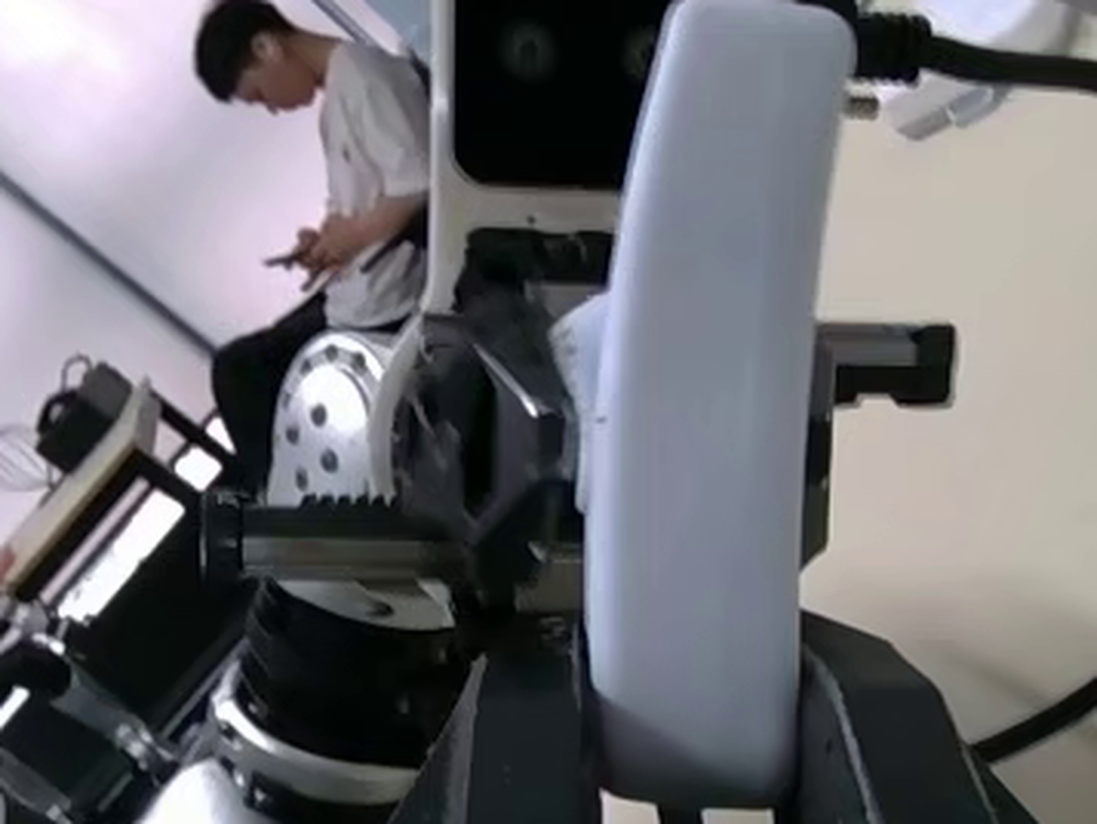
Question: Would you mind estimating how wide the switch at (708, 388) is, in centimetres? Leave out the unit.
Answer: 1.4

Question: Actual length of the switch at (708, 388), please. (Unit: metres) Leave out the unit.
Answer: 0.056

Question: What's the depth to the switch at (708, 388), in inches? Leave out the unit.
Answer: 3.1

